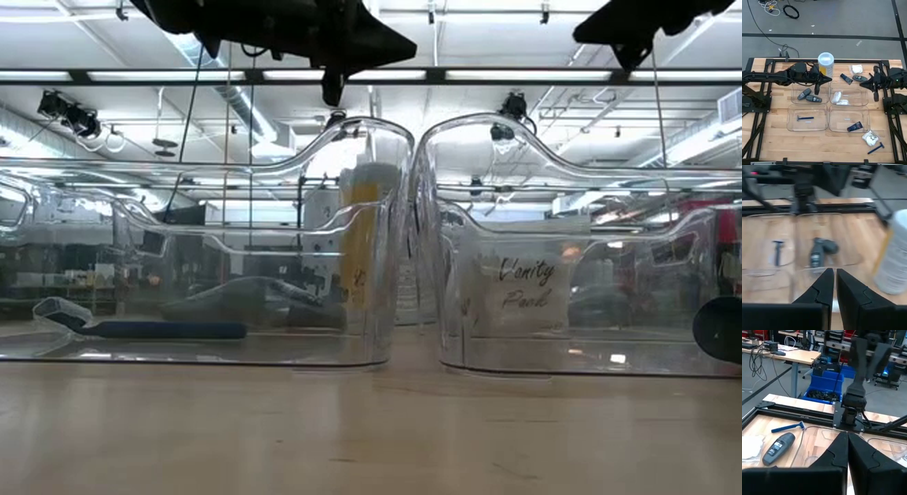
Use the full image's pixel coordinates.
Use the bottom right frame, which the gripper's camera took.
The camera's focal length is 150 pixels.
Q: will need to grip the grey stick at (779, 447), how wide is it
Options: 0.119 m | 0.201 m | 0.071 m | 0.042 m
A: 0.042 m
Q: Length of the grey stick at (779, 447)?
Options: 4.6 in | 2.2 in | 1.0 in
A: 4.6 in
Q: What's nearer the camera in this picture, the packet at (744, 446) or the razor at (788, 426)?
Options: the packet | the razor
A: the packet
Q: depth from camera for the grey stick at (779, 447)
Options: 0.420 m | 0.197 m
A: 0.420 m
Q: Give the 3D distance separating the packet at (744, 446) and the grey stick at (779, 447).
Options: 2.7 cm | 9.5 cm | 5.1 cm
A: 9.5 cm
